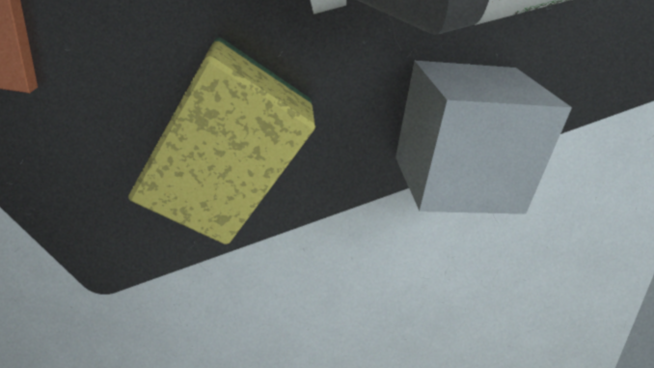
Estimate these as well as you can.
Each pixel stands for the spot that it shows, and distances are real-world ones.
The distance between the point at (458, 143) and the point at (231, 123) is 10.2 centimetres.
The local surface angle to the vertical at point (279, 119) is 90°.
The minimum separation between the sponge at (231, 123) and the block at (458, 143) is 5.1 centimetres.
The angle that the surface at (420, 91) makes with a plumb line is 0°.
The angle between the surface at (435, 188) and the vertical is 90°.
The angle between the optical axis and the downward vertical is 32°.
